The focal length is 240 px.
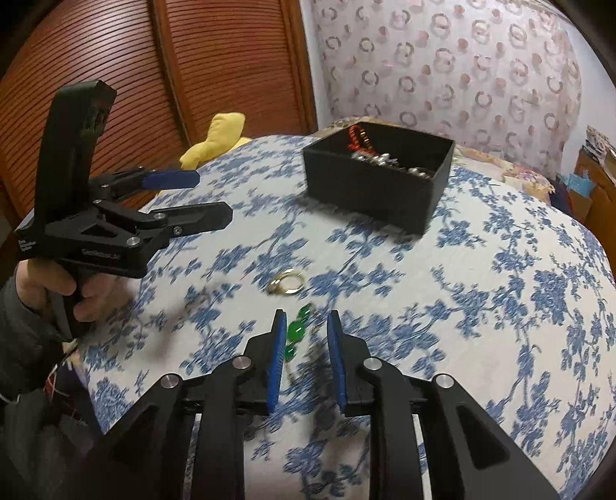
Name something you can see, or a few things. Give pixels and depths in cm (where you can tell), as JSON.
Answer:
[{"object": "black box", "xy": [370, 192], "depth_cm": 19.6}, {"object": "gold ring", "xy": [289, 283]}, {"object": "yellow plush toy", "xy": [220, 135], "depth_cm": 57.7}]

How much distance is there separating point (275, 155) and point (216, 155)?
350mm

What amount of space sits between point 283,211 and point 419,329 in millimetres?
172

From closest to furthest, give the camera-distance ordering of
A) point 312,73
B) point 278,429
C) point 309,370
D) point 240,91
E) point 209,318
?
point 278,429 < point 309,370 < point 209,318 < point 240,91 < point 312,73

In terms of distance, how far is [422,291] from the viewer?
15.3 centimetres

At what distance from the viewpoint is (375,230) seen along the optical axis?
0.669ft

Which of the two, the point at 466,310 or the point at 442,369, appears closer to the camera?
the point at 442,369

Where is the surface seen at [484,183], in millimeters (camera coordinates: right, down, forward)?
(242, -104, 243)

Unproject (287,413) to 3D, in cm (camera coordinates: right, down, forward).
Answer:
(-1.1, 8.6, 11.1)

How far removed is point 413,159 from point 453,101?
1843 mm

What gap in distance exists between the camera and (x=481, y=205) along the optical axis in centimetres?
21.1

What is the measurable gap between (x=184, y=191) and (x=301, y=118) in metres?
1.15

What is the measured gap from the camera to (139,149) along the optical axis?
0.62m

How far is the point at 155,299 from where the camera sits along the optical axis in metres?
0.18

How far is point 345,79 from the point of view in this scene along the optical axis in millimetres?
1679

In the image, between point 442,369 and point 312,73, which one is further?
point 312,73

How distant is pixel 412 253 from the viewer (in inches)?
7.07

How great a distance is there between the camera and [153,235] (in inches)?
3.99
